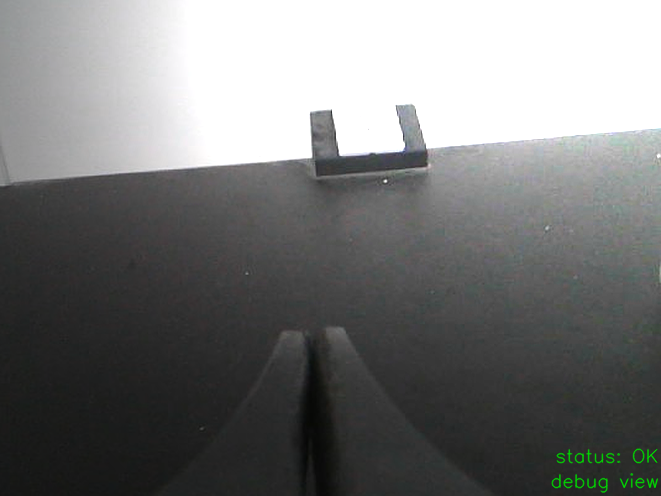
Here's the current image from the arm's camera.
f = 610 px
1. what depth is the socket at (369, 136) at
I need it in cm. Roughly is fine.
78 centimetres
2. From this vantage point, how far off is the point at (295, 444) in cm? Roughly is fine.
8 centimetres
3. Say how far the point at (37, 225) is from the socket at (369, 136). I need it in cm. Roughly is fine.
41 centimetres
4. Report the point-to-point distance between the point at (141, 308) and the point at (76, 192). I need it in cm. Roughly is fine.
34 centimetres
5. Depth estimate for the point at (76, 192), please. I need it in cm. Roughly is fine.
76 centimetres
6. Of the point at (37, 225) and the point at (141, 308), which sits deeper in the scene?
The point at (37, 225)
